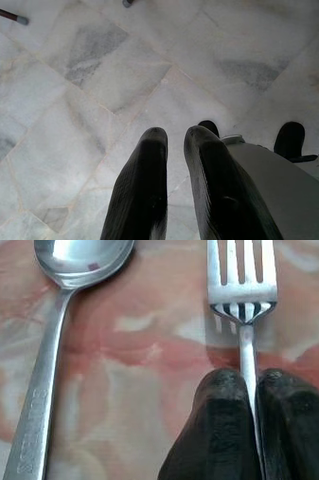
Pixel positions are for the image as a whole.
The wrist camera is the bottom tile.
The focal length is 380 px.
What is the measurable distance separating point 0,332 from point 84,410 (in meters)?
0.05

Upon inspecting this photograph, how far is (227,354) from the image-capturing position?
126 millimetres

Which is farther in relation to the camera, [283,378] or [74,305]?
[74,305]

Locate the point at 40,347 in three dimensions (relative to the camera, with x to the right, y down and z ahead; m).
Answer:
(-0.039, -0.004, 0.130)

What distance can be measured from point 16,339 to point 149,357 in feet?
0.16

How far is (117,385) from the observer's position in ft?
0.39

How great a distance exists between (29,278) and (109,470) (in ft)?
0.30

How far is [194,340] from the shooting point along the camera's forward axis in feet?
0.42

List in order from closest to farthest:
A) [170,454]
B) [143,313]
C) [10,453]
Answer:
[170,454] < [10,453] < [143,313]

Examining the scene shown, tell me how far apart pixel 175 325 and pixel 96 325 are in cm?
2.8

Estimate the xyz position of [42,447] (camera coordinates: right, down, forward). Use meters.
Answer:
(-0.032, 0.024, 0.107)

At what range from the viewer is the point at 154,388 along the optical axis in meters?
0.12

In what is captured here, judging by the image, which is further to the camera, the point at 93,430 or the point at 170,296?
the point at 170,296

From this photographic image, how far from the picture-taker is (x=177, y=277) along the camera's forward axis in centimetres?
14.9

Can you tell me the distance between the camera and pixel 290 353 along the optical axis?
0.408ft

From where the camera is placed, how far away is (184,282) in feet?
0.48

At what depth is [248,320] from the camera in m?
0.13
